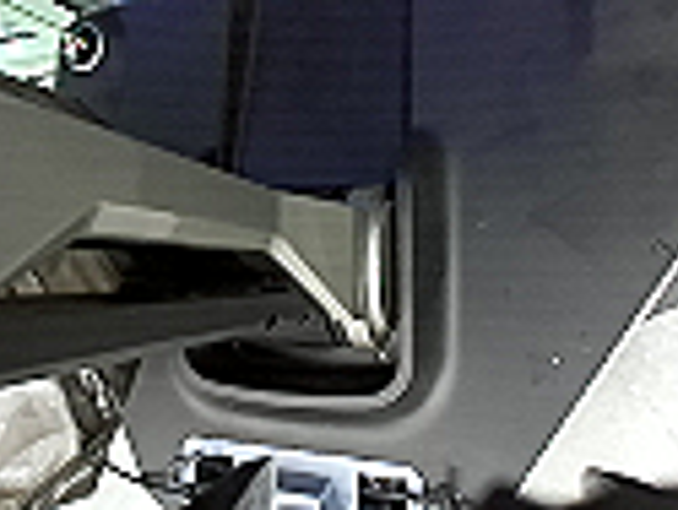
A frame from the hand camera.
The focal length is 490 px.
Operator: Looking at this photo, is the point at (523, 257) or the point at (203, 100) farther from where the picture was taken?
Robot: The point at (203, 100).
Operator: Where along the depth axis is the point at (328, 105), counting from the camera?
Robot: Approximately 46.8 centimetres.
Operator: Less than 20 centimetres between the lens and the point at (447, 89)? True or false?
Robot: False.
Operator: Tell me the distance from the viewpoint to the point at (545, 301).
Robot: Approximately 38.1 centimetres.
Operator: What's the depth of the point at (366, 252) in this frame?
Robot: Approximately 32.7 centimetres.
Operator: For this image, determine the depth of the point at (235, 382).
Robot: Approximately 46.0 centimetres.
Operator: What's the length of the vector from the point at (235, 382) to the point at (545, 301)?
Robot: Approximately 28.3 centimetres.
